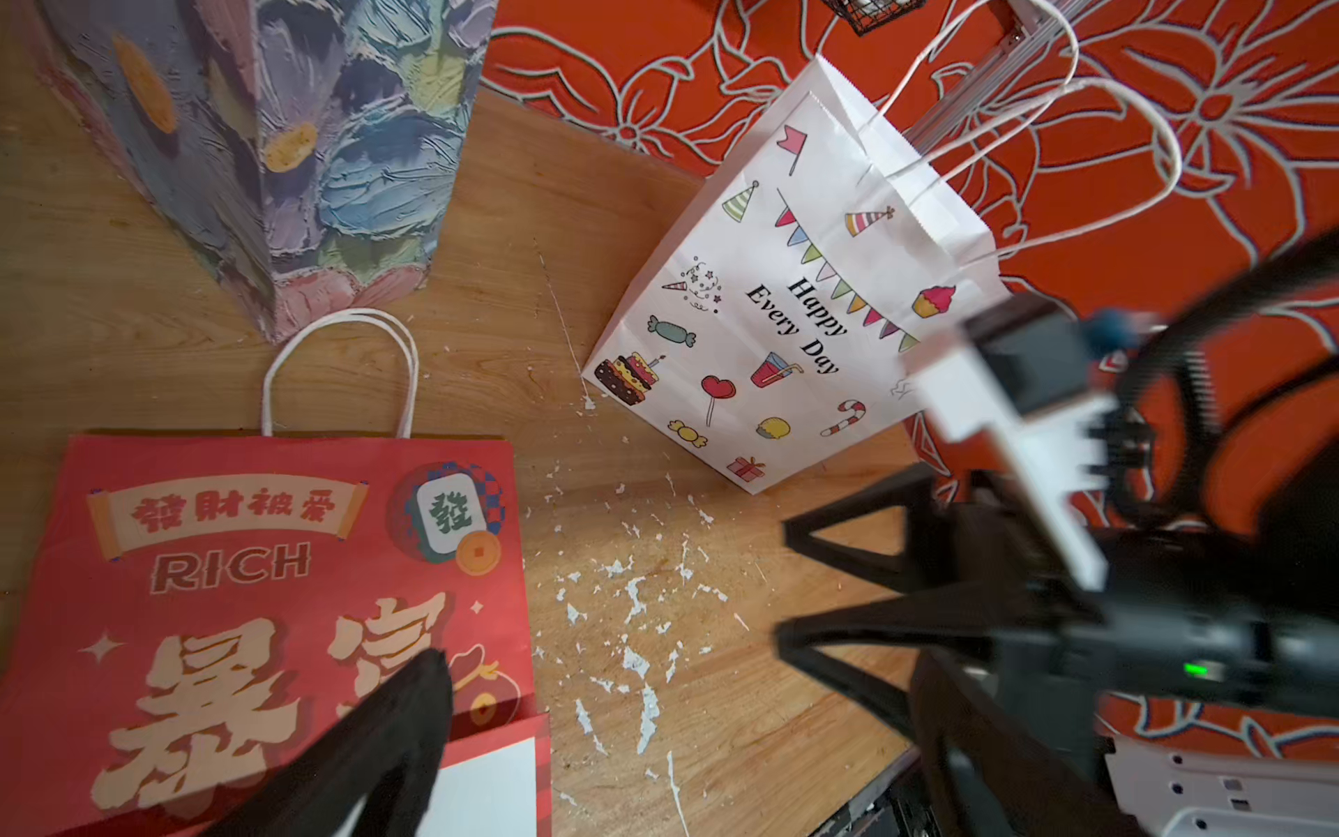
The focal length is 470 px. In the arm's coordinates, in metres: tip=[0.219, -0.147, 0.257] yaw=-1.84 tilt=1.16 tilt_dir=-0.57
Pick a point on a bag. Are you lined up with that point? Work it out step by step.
Bag: pixel (248, 573)
Going straight down, the gripper lands at: (438, 717)
Offset right in the image ≈ -0.107 m
Offset up in the image ≈ 0.057 m
Image right, in the arm's axes = (cos(yaw), sin(yaw)) = (cos(-1.84), sin(-1.84)) = (-0.266, -0.964)
Image up, in the arm's axes = (-sin(yaw), cos(yaw)) = (0.964, -0.266)
Move = offset right · image right + offset up · image up = -0.107 · (-0.266, -0.964) + 0.057 · (0.964, -0.266) = (0.083, 0.088) m
New position = tip + move = (0.219, -0.147) + (0.083, 0.088) = (0.302, -0.059) m
Distance to move = √(0.083² + 0.088²) = 0.121 m
Lined up (within 0.02 m)? 0.121 ≥ 0.02, so no
